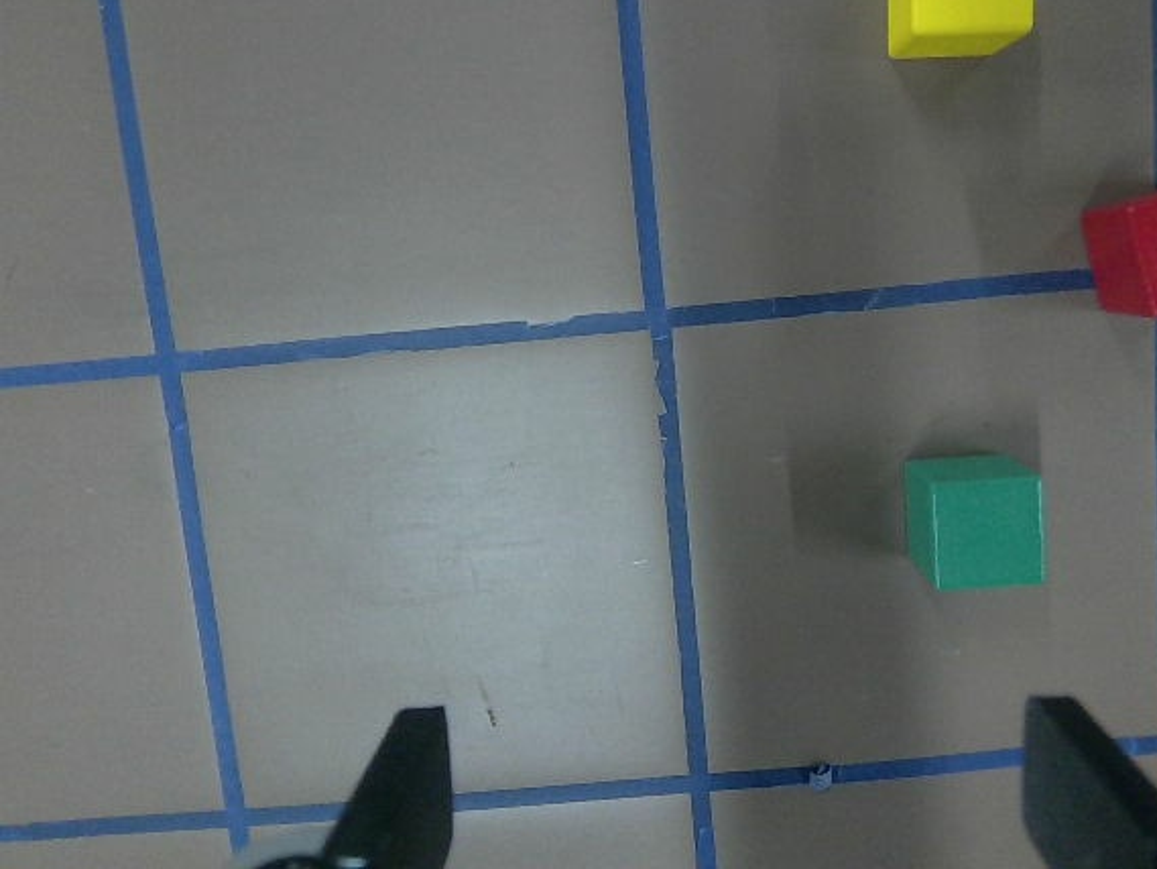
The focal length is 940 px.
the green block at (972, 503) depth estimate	411 mm.
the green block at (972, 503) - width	60 mm.
